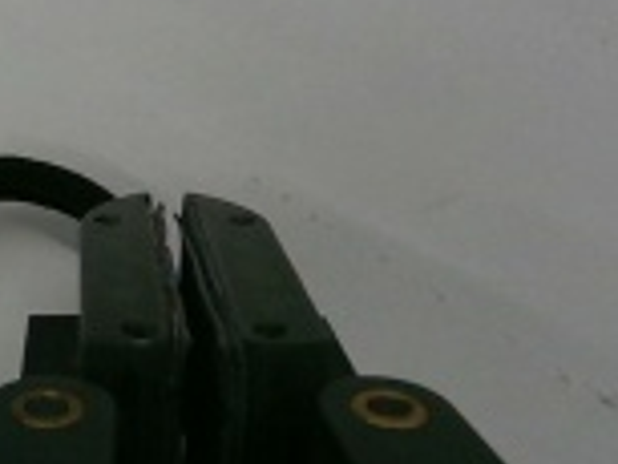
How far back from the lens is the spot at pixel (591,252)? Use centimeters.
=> 13.0 cm.
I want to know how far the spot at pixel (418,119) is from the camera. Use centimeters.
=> 13.5 cm.
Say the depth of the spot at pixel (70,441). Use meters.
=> 0.064 m.
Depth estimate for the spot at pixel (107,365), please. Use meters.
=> 0.074 m.
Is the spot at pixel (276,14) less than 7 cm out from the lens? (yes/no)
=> No.
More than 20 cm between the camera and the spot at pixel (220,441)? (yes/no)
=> No.
